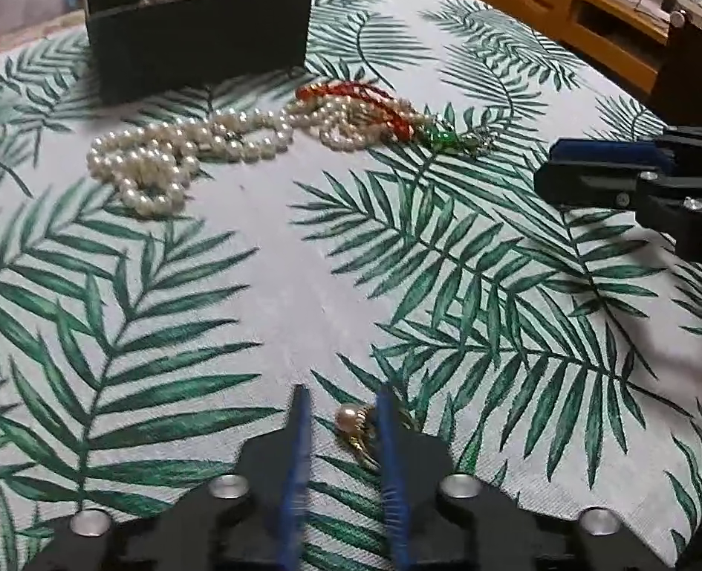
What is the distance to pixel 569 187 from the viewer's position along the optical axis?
0.549 ft

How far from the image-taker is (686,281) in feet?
0.63

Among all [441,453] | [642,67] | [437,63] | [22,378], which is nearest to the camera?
[441,453]

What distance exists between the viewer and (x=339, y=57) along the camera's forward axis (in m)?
0.28

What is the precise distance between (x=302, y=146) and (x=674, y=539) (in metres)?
0.23

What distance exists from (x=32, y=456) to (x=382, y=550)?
0.10 metres

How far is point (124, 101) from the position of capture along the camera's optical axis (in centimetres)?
21.7

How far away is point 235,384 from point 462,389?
71mm

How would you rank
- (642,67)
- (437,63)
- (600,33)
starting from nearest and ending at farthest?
(437,63) < (642,67) < (600,33)

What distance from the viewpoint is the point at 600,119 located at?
28.9 cm

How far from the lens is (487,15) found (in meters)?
0.40

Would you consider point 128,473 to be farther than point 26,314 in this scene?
No

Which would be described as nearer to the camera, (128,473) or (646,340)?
(128,473)

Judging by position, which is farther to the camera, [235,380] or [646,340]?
[646,340]

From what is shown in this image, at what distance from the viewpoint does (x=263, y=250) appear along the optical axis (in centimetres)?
16.5

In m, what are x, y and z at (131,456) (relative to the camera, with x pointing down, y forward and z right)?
(0.048, 0.112, -0.061)

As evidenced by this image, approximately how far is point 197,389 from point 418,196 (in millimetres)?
123

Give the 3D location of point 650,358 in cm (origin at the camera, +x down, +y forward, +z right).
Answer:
(3.0, 15.8, 12.4)

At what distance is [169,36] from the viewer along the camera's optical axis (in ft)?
0.66

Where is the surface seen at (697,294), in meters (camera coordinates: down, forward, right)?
(0.004, 0.189, 0.182)

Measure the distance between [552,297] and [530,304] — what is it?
0.041ft

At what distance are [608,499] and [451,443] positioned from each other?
0.06 m

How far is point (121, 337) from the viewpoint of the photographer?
0.14m
